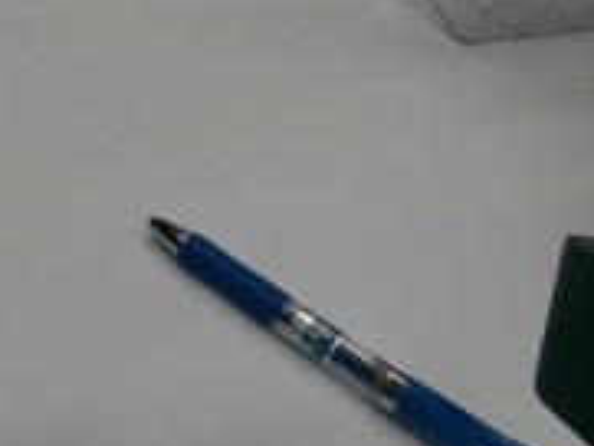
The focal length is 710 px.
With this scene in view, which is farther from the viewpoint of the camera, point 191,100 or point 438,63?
point 438,63

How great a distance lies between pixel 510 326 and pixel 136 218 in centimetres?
13.3

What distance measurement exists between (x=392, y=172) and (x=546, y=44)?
17.5 centimetres

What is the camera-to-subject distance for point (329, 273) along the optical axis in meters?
0.252

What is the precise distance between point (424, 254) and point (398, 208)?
2.5 cm

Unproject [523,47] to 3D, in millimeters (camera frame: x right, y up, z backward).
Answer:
(119, 94, -419)

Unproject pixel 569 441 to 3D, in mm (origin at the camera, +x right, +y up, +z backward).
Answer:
(79, -65, -227)

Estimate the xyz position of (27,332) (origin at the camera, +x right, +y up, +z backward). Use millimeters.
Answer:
(-80, -33, -201)

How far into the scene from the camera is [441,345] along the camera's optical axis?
9.49 inches

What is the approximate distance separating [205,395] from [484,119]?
20.9 cm

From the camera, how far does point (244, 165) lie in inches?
11.16

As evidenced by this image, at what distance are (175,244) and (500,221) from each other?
0.444 ft

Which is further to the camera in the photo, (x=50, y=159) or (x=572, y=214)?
(x=572, y=214)

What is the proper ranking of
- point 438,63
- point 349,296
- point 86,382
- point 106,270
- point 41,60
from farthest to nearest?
point 438,63 > point 41,60 > point 349,296 > point 106,270 > point 86,382

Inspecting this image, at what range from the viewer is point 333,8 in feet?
1.314

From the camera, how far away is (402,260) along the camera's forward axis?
267mm

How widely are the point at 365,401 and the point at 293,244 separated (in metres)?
0.065

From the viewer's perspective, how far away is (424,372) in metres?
0.231

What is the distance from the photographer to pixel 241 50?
34.6 cm

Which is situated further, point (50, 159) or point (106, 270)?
point (50, 159)

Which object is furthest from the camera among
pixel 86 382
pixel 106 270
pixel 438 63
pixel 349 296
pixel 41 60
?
pixel 438 63

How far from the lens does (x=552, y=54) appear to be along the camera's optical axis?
42.0 centimetres

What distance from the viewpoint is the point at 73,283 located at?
0.717ft
